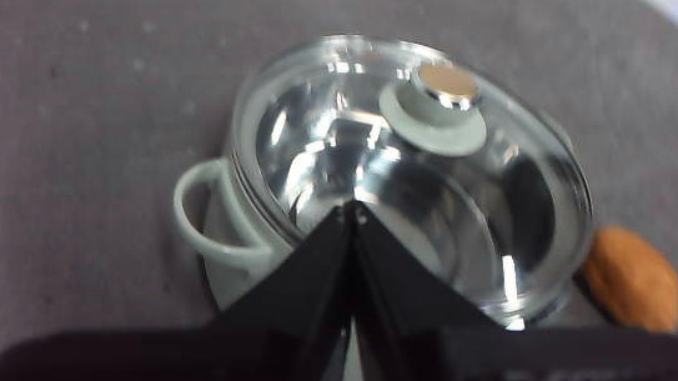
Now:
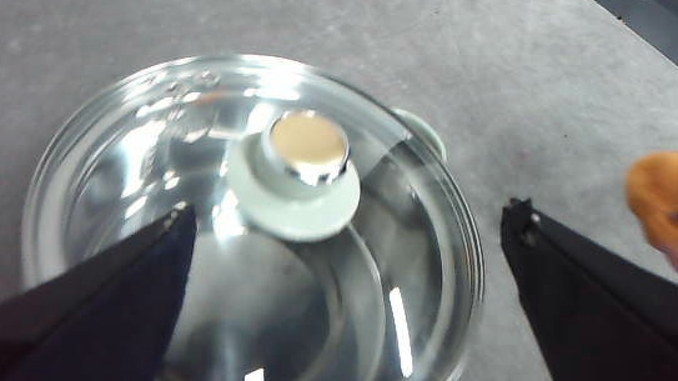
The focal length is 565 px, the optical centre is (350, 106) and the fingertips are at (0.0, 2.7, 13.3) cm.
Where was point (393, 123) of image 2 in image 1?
[519, 108]
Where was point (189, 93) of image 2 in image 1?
[355, 62]
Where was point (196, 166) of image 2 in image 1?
[352, 136]
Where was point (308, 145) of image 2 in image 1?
[447, 83]
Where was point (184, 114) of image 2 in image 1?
[349, 81]
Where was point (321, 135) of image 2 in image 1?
[458, 80]
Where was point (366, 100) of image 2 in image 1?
[498, 88]
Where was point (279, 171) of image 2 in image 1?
[423, 95]
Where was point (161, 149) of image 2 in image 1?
[329, 111]
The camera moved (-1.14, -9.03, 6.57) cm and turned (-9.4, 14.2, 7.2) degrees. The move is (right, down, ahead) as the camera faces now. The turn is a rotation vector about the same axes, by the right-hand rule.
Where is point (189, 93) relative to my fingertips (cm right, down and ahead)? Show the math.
In image 1: (355, 62)
Lens distortion: small
With the camera's turn undone = (355, 62) rotated by (9.4, -14.2, -7.2) degrees = (198, -28)
Disparity in y = -28 - 93 = -121 px
Pixels from centre = -28 - 106 = -134 px
Depth = (focal length * move down - pixels from centre * move ahead) / disparity = (565 * (-9.03) - (-134) * 6.57) / (-121) = (-5101.95 - (-880.38)) / (-121) = -4221.57 / (-121) = 34.9 cm
Right of the camera = (x - centre x) * depth / focal length = (189 - 350) * 34.9 / 565 = -9.9 cm
Down from the camera = (y - centre y) * depth / focal length = (93 - 106) * 34.9 / 565 = -0.8 cm
From the fingertips = (right, down, depth) - fingertips = (-9.9, -0.8, 34.9) - (0.0, 2.7, 13.3) = (-9.9, -3.5, 21.6) cm
Between the fingers? no
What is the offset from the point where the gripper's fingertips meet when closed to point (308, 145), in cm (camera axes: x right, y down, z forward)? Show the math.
In image 1: (447, 83)
Lens distortion: small
With the camera's turn undone = (447, 83) rotated by (9.4, -14.2, -7.2) degrees = (297, -14)
Disparity in y = -14 - 145 = -159 px
Pixels from centre = -14 - 106 = -120 px
Depth = (focal length * move down - pixels from centre * move ahead) / disparity = (565 * (-9.03) - (-120) * 6.57) / (-159) = (-5101.95 - (-788.4)) / (-159) = -4313.55 / (-159) = 27.1 cm
Right of the camera = (x - centre x) * depth / focal length = (308 - 350) * 27.1 / 565 = -2.0 cm
Down from the camera = (y - centre y) * depth / focal length = (145 - 106) * 27.1 / 565 = 1.9 cm
From the fingertips = (right, down, depth) - fingertips = (-2.0, 1.9, 27.1) - (0.0, 2.7, 13.3) = (-2.0, -0.8, 13.8) cm
Between the fingers? no
